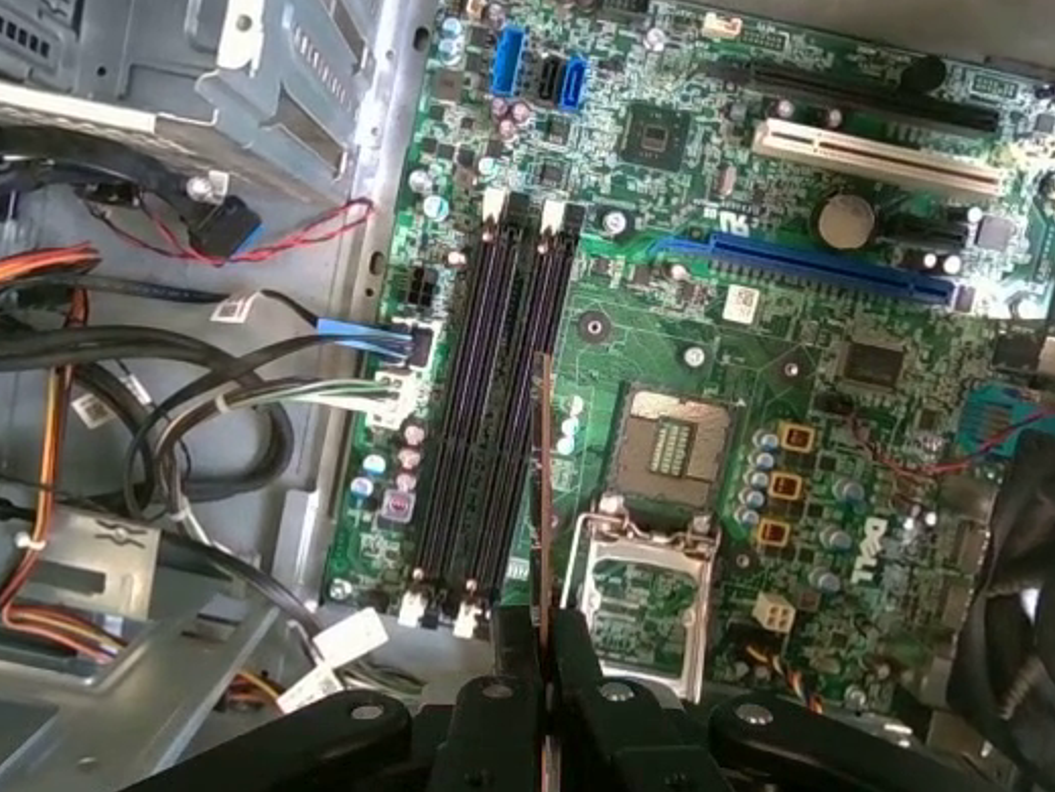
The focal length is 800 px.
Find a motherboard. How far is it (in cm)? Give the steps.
Pixel: (776, 240)
Edge pixels: (654, 677), (804, 28)
Apparent span = √((804 − 654)² + (677 − 28)²) = 666 px
Actual span ≈ 24.7 cm
Depth = focal length × actual span ÷ apparent span = 800 × 24.7 ÷ 666 = 29.7 cm
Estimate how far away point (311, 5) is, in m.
0.205
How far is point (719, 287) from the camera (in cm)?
29.5
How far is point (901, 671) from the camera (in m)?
0.307
